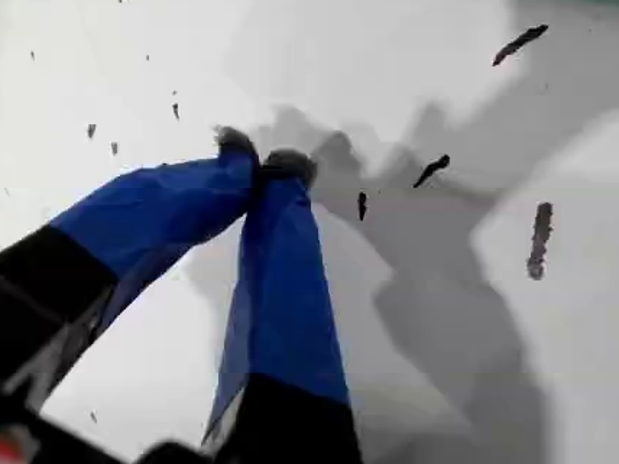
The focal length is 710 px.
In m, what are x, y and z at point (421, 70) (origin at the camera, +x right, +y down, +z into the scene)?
(0.025, -0.037, 0.165)

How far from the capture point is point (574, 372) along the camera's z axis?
0.537 feet

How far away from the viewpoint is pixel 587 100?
149mm

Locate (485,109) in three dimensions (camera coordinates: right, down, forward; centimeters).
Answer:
(3.8, -2.7, 15.9)

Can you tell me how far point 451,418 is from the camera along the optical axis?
17.9 cm

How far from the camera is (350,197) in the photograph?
17.9cm

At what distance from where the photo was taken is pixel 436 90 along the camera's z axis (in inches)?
6.47

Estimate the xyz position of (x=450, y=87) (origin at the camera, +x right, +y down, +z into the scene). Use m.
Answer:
(0.031, -0.032, 0.162)

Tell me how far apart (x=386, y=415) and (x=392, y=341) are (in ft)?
0.068

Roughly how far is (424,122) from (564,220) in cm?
3.7

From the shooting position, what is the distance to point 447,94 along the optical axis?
163 millimetres

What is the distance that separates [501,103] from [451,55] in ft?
0.051

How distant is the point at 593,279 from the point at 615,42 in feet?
0.160

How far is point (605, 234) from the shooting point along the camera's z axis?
154 mm

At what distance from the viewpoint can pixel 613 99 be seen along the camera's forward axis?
146 mm

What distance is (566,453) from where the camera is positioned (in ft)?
0.544

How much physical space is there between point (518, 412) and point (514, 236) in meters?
0.042
